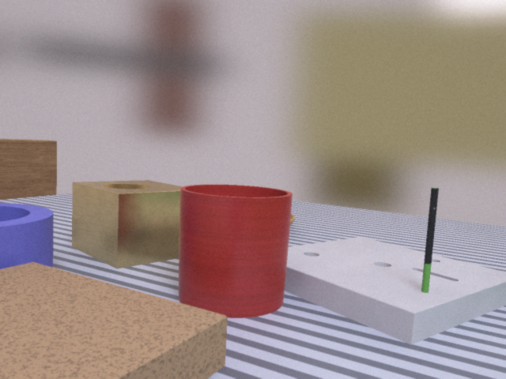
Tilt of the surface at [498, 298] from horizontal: 90 deg
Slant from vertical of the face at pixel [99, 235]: 0 deg
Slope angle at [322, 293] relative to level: 90 deg
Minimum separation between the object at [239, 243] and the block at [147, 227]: 66 millimeters
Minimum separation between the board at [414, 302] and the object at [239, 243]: 6 millimeters
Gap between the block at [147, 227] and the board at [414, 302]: 70 millimeters
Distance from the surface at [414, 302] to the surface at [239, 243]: 108 millimeters
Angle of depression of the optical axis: 6 deg
